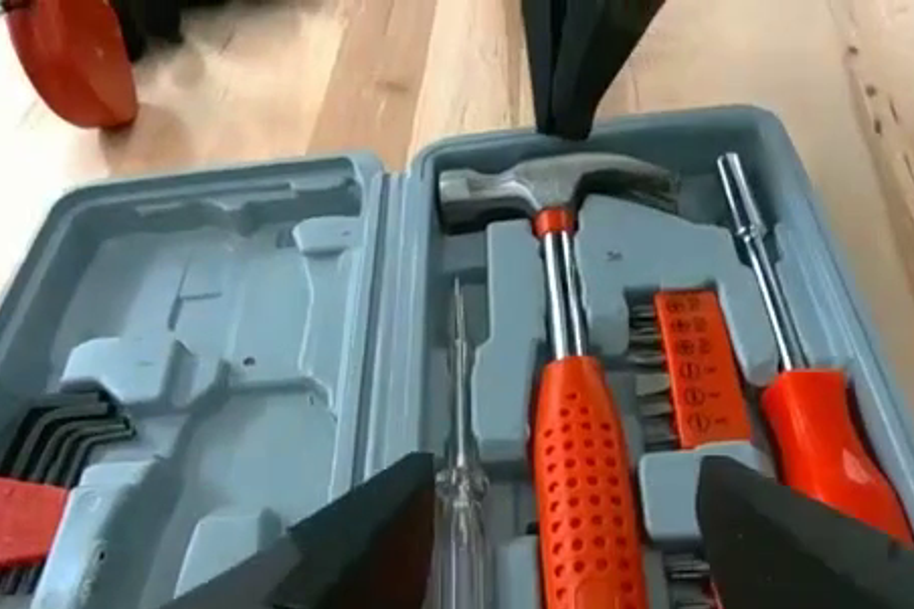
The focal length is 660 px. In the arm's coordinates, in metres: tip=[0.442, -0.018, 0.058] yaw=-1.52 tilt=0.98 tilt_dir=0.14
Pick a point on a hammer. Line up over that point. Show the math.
Hammer: at (559, 405)
Where the gripper would land: (575, 567)
Gap right in the image ≈ -0.002 m
Gap up in the image ≈ 0.039 m
Image right, in the arm's axes = (cos(yaw), sin(yaw)) = (cos(-1.52), sin(-1.52)) = (0.051, -0.999)
Image up, in the arm's axes = (-sin(yaw), cos(yaw)) = (0.999, 0.051)
Move = gap right × image right + gap up × image up = -0.002 × (0.051, -0.999) + 0.039 × (0.999, 0.051) = (0.039, 0.004) m
New position = tip + move = (0.442, -0.018) + (0.039, 0.004) = (0.481, -0.014) m
Distance to move = √(0.039² + 0.004²) = 0.039 m
Lined up to begin with (within 0.02 m)? 0.039 ≥ 0.02, so no
